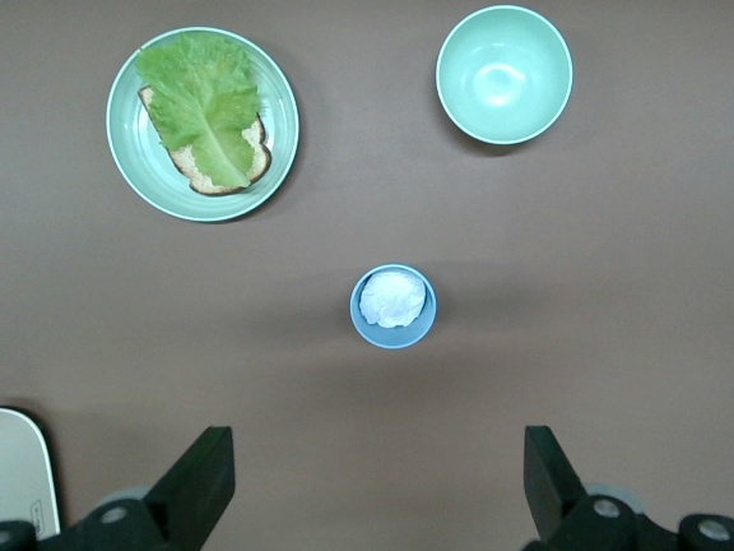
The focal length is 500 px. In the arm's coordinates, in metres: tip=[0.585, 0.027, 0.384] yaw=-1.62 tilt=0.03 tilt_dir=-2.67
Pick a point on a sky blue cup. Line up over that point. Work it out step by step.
Sky blue cup: at (409, 334)
Spot straight below the gripper: (397, 274)
Offset right in the picture ≈ 0.011 m
Offset up in the picture ≈ -0.060 m
Picture right, in the arm's axes = (cos(yaw), sin(yaw)) = (cos(-1.62), sin(-1.62)) = (-0.049, -0.999)
Picture up, in the arm's axes = (-sin(yaw), cos(yaw)) = (0.999, -0.049)
Move = offset right × picture right + offset up × picture up = 0.011 × (-0.049, -0.999) + (-0.060) × (0.999, -0.049) = (-0.060, -0.008) m
Target = tip + move = (0.585, 0.027) + (-0.060, -0.008) = (0.525, 0.019) m
Length of the move = √((-0.060)² + (-0.008)²) = 0.061 m
Already lined up (within 0.02 m)? 0.061 ≥ 0.02, so no
